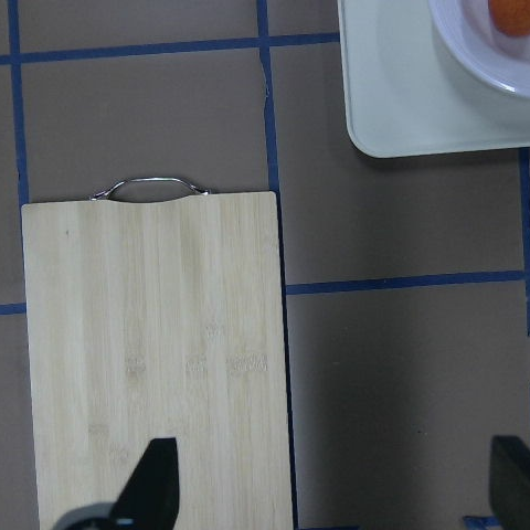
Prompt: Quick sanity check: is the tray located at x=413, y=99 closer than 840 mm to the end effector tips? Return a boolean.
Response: true

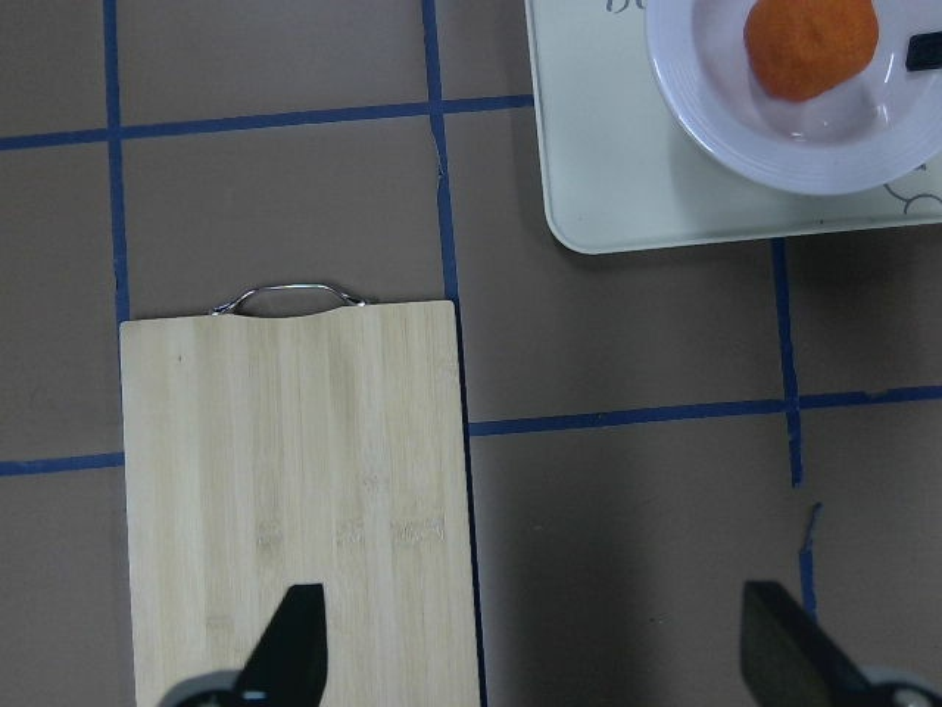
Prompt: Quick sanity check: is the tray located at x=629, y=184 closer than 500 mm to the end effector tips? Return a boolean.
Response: true

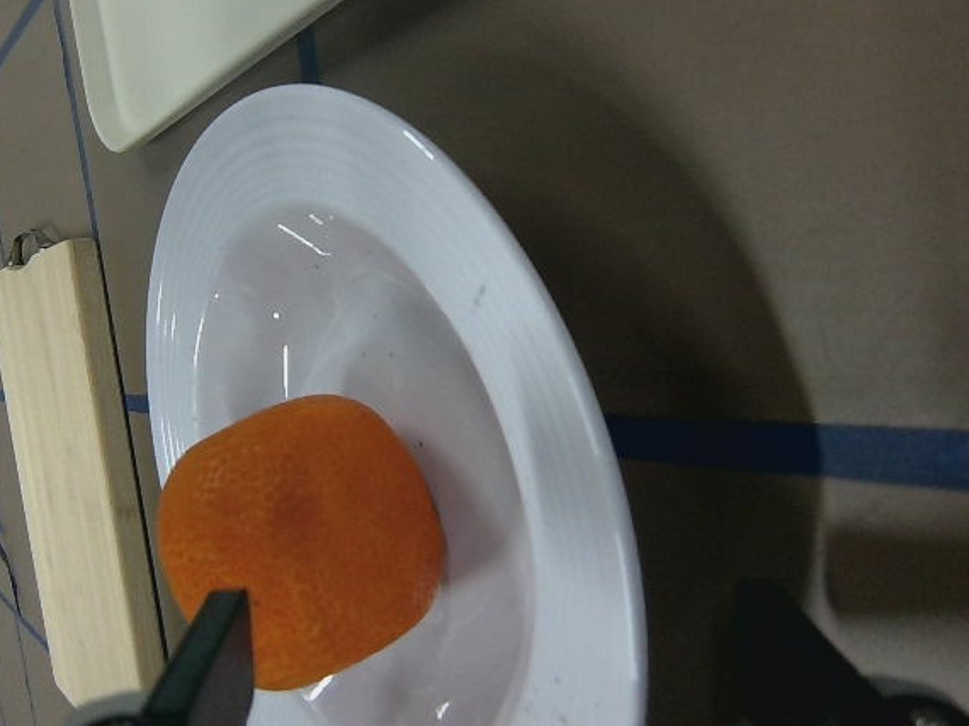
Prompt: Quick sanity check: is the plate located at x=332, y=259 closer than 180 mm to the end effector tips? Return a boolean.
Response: true

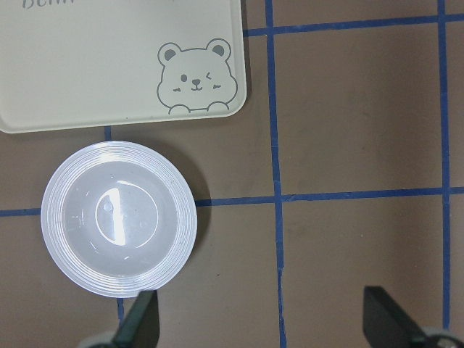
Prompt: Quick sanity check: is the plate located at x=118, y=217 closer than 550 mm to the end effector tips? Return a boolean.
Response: true

